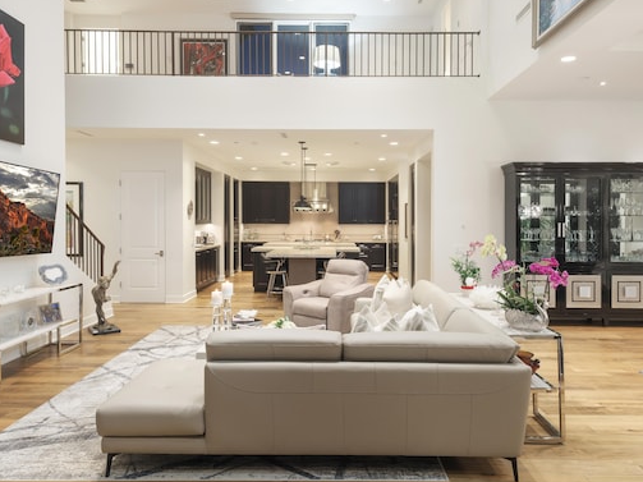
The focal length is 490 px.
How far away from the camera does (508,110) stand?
281 inches

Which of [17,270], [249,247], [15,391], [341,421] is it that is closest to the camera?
[341,421]

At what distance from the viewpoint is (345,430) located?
262 centimetres

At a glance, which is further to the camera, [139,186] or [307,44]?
[307,44]

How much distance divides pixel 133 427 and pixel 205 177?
832 centimetres

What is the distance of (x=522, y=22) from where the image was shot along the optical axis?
5.78 metres

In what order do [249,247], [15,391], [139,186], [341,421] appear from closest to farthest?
[341,421]
[15,391]
[139,186]
[249,247]

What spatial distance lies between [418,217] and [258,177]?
20.4 feet

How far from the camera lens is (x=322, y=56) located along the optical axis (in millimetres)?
8457

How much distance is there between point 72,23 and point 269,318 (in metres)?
7.21

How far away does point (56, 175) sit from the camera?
204 inches

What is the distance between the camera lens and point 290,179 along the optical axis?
13622mm

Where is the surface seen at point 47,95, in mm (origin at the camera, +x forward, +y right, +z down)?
(5303, -3040, -1618)

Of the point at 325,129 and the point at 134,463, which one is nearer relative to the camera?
the point at 134,463

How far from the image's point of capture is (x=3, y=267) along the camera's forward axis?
15.4ft

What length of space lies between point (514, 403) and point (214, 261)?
8.91 m

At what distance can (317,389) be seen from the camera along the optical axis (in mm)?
2577

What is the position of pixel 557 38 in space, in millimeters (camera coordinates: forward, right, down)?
(4842, 2313, -1979)

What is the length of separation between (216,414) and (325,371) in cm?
62

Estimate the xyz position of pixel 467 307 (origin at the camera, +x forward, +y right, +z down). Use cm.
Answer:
(364, 107, 49)

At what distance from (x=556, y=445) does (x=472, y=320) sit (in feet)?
3.16

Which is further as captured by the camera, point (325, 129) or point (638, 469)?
point (325, 129)

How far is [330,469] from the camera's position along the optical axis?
2.73 metres
